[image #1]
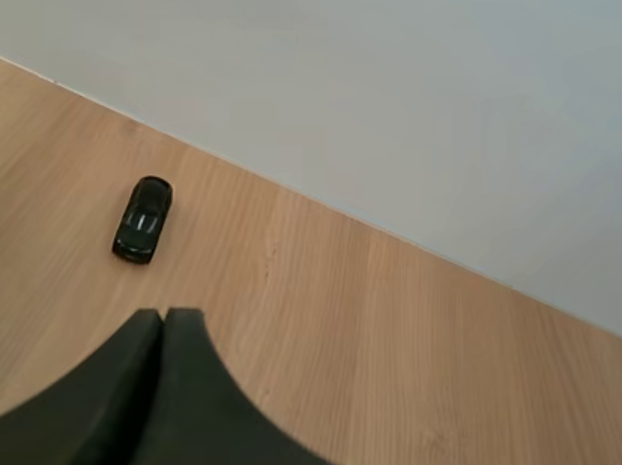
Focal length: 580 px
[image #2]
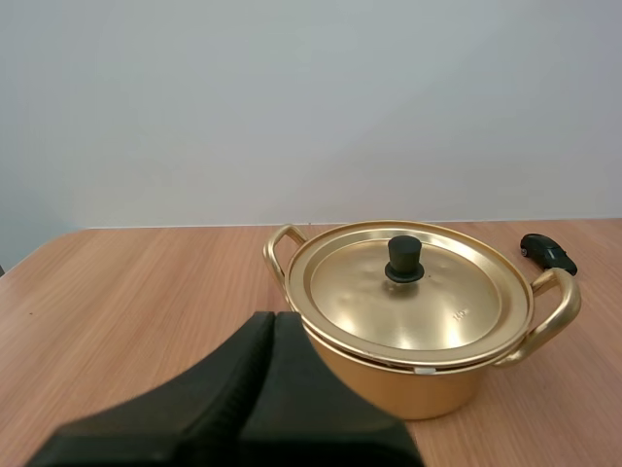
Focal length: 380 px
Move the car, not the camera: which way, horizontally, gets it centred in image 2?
left

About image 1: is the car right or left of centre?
left

